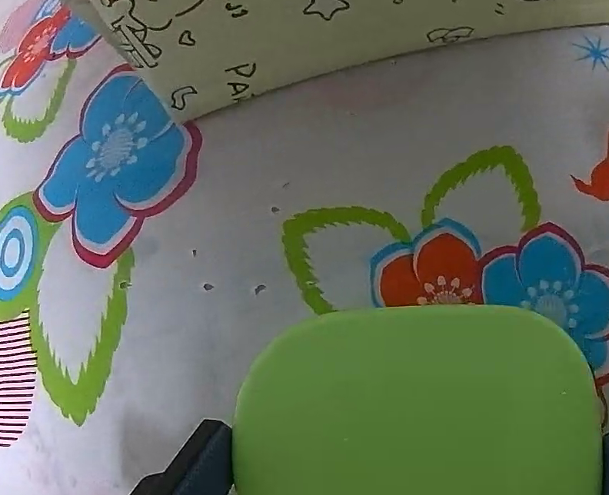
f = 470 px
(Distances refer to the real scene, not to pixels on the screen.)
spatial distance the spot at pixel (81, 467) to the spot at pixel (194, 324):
6.8cm
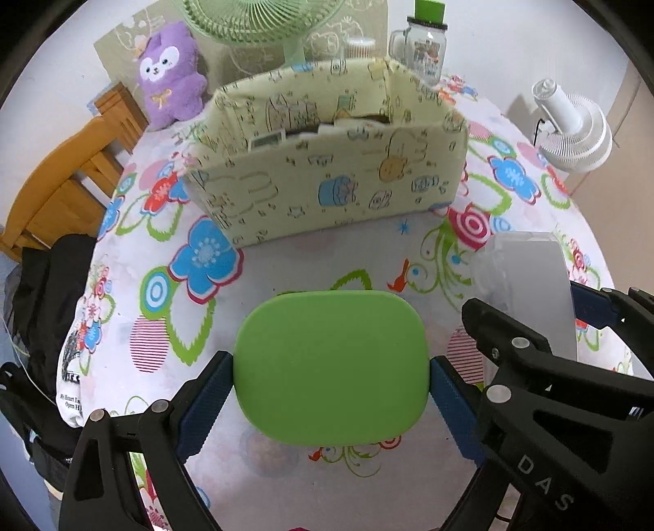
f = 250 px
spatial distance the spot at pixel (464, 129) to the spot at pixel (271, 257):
18.6cm
